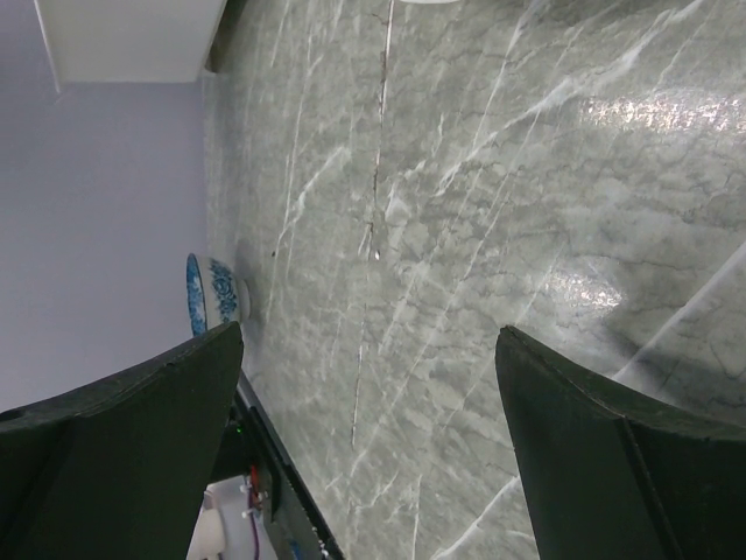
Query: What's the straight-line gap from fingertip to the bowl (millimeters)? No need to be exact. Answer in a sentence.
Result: The gap between the jaw tips and the bowl is about 373 mm.
